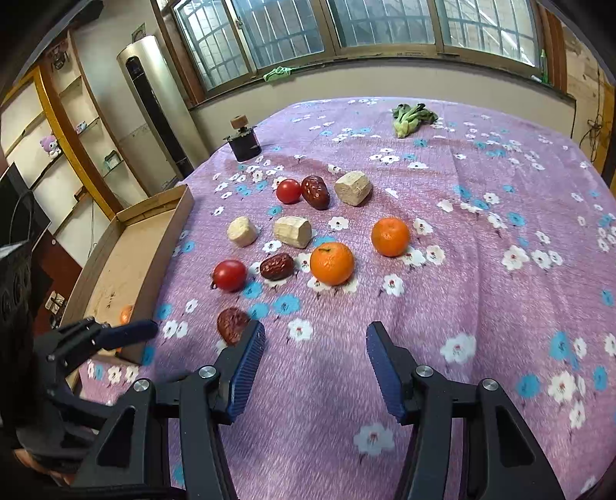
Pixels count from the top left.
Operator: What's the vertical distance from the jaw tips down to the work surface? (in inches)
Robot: I'd estimate 1.7 in.
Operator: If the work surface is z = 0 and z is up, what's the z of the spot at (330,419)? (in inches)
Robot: It's 0.0 in up.
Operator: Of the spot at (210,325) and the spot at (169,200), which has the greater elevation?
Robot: The spot at (169,200) is higher.
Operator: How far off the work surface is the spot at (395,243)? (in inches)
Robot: Its height is 0.6 in.
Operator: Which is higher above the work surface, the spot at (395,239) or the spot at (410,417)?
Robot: The spot at (410,417) is higher.
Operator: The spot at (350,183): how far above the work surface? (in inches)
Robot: It's 1.1 in up.
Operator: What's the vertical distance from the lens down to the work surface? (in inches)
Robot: The camera is at 6.4 in.
